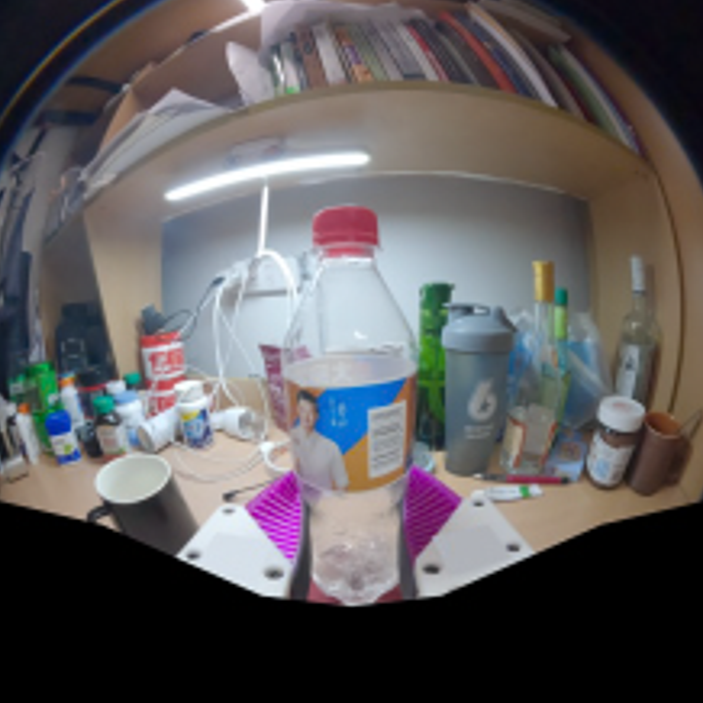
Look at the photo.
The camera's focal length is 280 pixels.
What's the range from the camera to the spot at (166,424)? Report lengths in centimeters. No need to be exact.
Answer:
About 40 centimeters
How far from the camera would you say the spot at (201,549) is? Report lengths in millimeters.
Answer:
About 62 millimeters
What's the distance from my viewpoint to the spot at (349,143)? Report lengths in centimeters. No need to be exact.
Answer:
About 32 centimeters
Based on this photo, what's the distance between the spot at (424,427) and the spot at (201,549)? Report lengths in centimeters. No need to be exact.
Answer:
About 41 centimeters
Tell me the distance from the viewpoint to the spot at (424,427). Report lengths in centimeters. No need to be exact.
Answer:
About 43 centimeters
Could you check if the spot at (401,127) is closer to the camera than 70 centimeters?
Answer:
Yes
